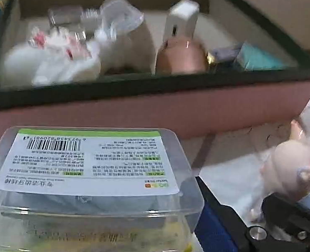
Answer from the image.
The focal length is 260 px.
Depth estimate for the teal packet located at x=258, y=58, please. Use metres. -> ~0.223 m
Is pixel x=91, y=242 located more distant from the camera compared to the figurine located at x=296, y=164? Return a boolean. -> False
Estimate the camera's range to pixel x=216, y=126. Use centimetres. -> ~19.6 cm
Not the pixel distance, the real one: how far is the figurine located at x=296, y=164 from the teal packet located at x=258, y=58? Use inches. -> ~4.7 in
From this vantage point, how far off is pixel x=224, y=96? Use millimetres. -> ~172 mm
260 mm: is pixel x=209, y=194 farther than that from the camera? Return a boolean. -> False
